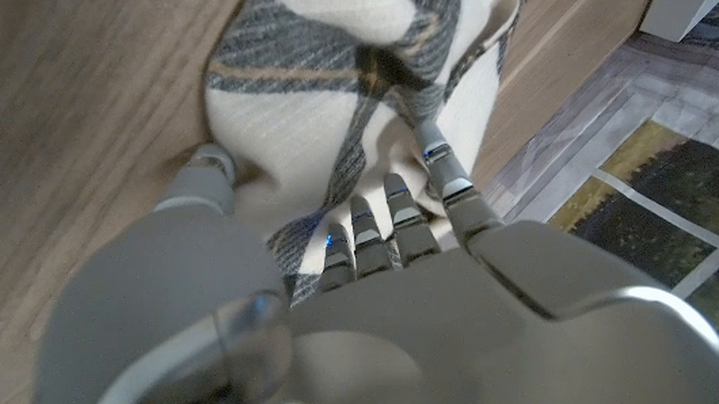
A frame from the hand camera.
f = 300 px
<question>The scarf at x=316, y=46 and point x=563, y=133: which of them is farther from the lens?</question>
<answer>Point x=563, y=133</answer>
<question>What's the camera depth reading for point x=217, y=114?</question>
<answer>Approximately 0.116 m</answer>
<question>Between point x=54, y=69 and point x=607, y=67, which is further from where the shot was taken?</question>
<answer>Point x=607, y=67</answer>
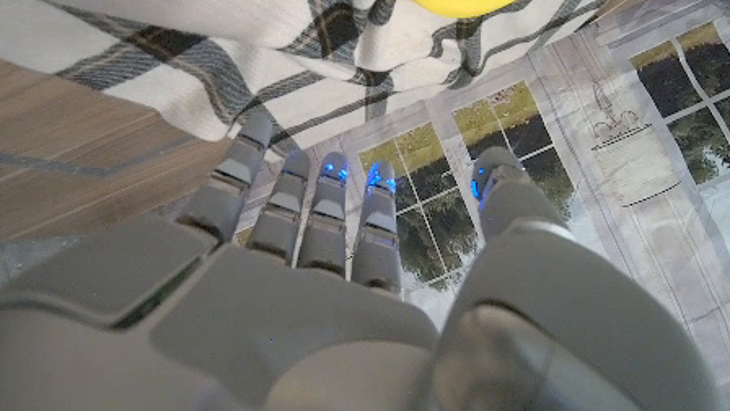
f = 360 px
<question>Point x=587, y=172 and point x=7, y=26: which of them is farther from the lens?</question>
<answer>Point x=587, y=172</answer>
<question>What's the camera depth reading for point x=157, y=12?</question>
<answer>Approximately 0.183 m</answer>
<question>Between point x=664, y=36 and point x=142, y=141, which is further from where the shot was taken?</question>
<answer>Point x=664, y=36</answer>
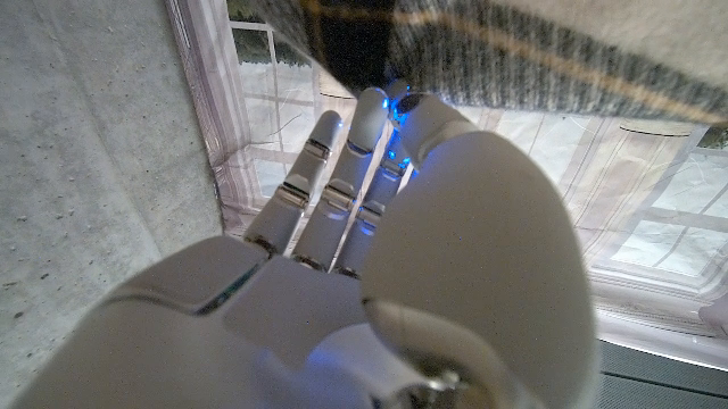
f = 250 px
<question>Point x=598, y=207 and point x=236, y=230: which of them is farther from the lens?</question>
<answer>Point x=236, y=230</answer>
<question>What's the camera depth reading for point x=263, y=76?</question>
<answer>Approximately 0.548 m</answer>
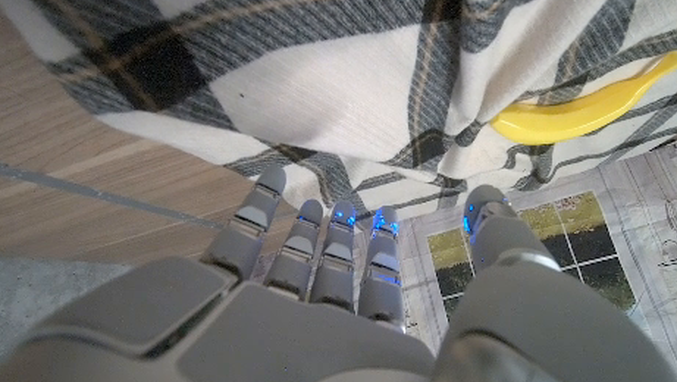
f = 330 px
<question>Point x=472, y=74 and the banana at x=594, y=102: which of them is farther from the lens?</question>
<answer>The banana at x=594, y=102</answer>
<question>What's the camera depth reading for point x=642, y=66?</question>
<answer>Approximately 0.286 m</answer>
